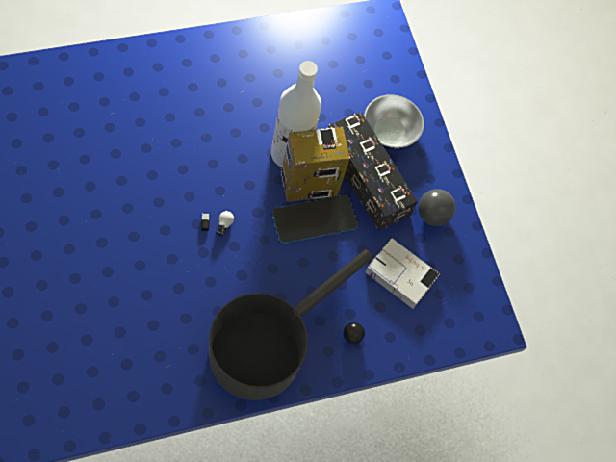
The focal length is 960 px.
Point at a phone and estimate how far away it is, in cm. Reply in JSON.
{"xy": [314, 219], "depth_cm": 184.2}
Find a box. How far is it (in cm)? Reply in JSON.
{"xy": [401, 272], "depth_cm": 179.8}
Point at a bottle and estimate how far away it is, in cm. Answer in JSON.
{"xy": [296, 110], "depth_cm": 170.5}
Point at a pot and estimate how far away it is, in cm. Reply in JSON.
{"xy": [266, 338], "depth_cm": 173.9}
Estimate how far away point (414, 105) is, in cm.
193.4
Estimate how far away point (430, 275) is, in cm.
180.3
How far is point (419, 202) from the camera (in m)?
1.854
